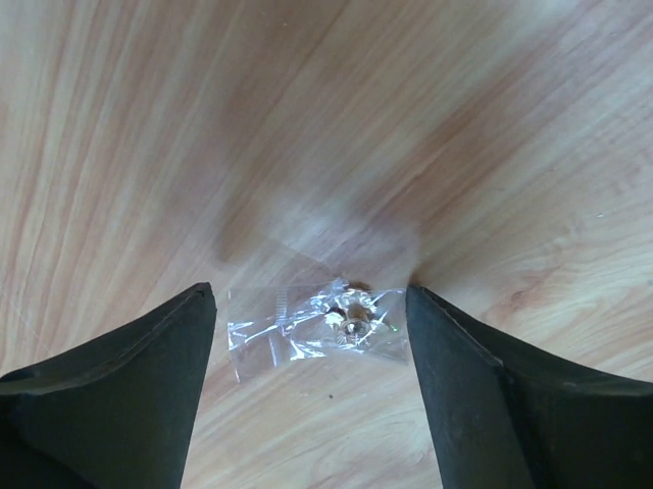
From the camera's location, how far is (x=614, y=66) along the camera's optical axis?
0.329ft

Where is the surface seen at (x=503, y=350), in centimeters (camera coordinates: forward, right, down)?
(8.9, 3.6, 2.1)

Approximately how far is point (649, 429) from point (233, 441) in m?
0.222

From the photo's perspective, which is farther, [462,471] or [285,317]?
[285,317]

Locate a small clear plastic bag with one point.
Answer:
[327, 327]

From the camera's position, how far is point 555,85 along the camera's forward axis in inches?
4.11

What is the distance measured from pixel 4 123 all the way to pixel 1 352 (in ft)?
0.464

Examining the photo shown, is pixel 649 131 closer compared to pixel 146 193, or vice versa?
pixel 649 131

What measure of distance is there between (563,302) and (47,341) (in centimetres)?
22.1

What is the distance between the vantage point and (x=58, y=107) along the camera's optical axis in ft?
0.418

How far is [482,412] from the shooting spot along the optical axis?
0.303ft

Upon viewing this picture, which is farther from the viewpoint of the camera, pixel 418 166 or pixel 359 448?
pixel 359 448

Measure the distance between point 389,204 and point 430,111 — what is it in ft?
0.097

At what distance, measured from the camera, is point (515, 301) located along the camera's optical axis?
14.6 centimetres

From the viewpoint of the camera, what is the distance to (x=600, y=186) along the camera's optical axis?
11.8 cm

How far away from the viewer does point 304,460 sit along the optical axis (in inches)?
9.25

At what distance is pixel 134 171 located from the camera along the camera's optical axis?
0.451 ft

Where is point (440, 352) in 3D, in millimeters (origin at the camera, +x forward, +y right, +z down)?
(122, 31, 30)
